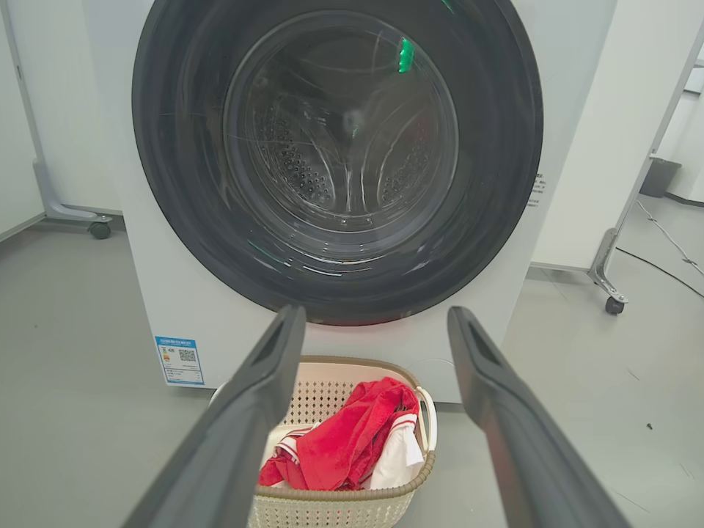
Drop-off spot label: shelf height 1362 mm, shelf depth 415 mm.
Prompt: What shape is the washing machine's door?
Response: The door is round.

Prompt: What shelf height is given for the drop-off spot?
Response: The shelf height given is 1362 mm.

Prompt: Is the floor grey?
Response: Yes, the floor is grey.

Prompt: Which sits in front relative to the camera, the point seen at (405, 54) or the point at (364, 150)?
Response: The point seen at (405, 54)

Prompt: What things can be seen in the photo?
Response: A white front-loading washing machine, a basket of clothes, white panels on wheeled stands, a cable on the floor and two gripper fingers are in view.

